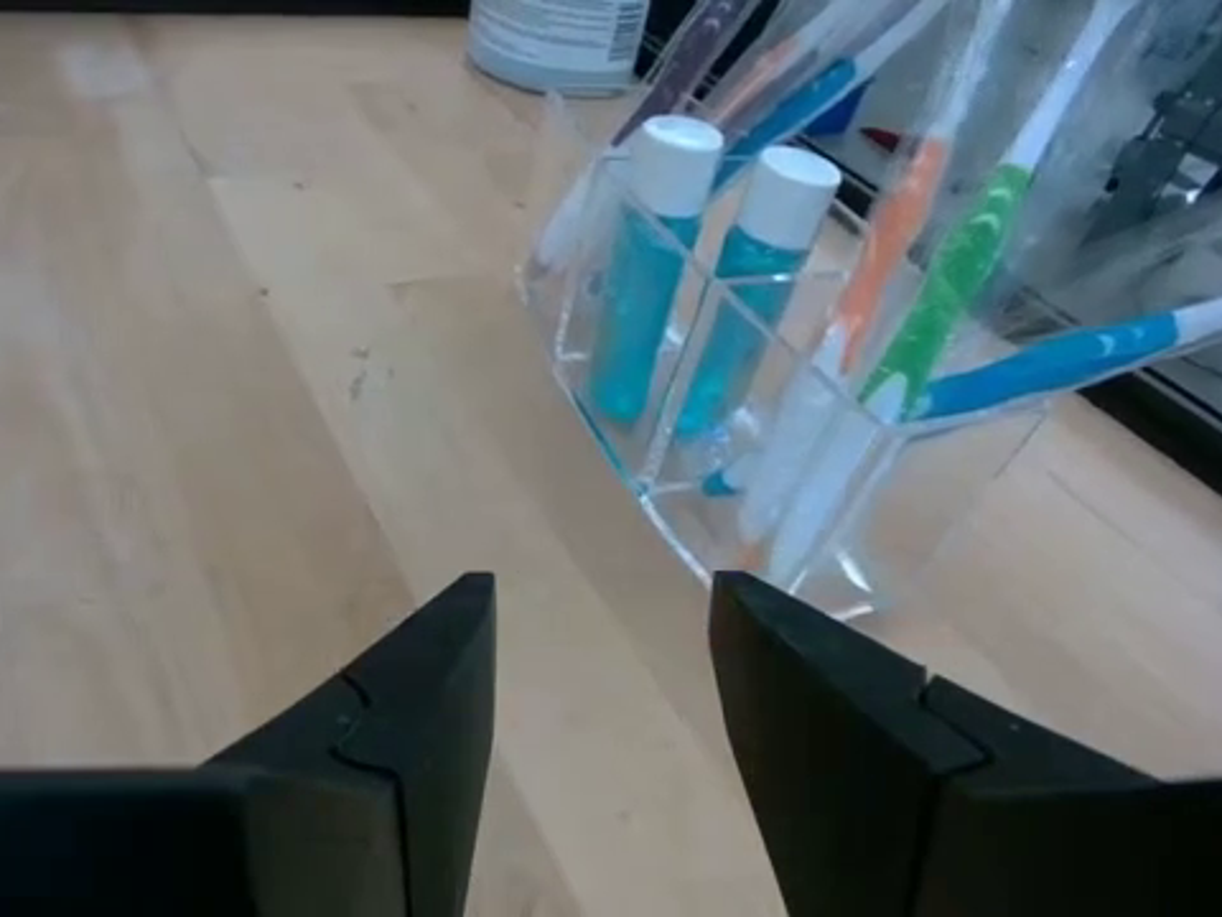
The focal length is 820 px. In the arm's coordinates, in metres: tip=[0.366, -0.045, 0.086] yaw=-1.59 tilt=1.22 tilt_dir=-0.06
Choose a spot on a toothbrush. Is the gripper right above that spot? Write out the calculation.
Toothbrush: pixel (1088, 355)
Spot straight below the gripper: (522, 882)
Error right in the picture ≈ 0.113 m
Error up in the picture ≈ 0.078 m
Picture right, in the arm's axes = (cos(yaw), sin(yaw)) = (cos(-1.59), sin(-1.59)) = (-0.019, -1.000)
Picture up, in the arm's axes = (-sin(yaw), cos(yaw)) = (1.000, -0.019)
Move = error right × picture right + error up × picture up = 0.113 × (-0.019, -1.000) + 0.078 × (1.000, -0.019) = (0.076, -0.114) m
Goal = tip + move = (0.366, -0.045) + (0.076, -0.114) = (0.442, -0.159) m
Distance to move = √(0.076² + (-0.114)²) = 0.137 m
Lined up (within 0.02 m)? 0.137 ≥ 0.02, so no
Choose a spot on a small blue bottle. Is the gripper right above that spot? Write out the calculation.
Small blue bottle: pixel (675, 149)
Spot straight below the gripper: (522, 882)
Error right in the picture ≈ 0.029 m
Error up in the picture ≈ 0.148 m
Picture right, in the arm's axes = (cos(yaw), sin(yaw)) = (cos(-1.59), sin(-1.59)) = (-0.019, -1.000)
Picture up, in the arm's axes = (-sin(yaw), cos(yaw)) = (1.000, -0.019)
Move = error right × picture right + error up × picture up = 0.029 × (-0.019, -1.000) + 0.148 × (1.000, -0.019) = (0.147, -0.032) m
Goal = tip + move = (0.366, -0.045) + (0.147, -0.032) = (0.513, -0.077) m
Distance to move = √(0.147² + (-0.032)²) = 0.150 m
Lined up (within 0.02 m)? 0.150 ≥ 0.02, so no
